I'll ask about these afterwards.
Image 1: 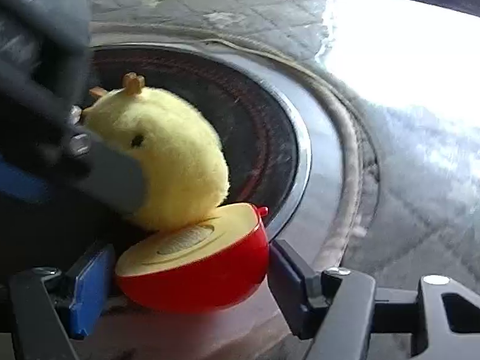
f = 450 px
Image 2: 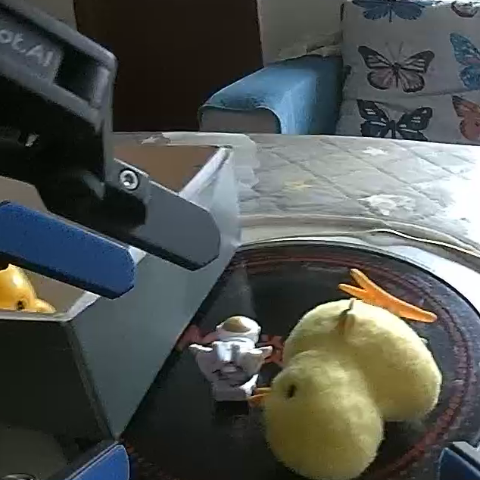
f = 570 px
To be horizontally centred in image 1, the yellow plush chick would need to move right.
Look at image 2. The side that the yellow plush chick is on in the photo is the right.
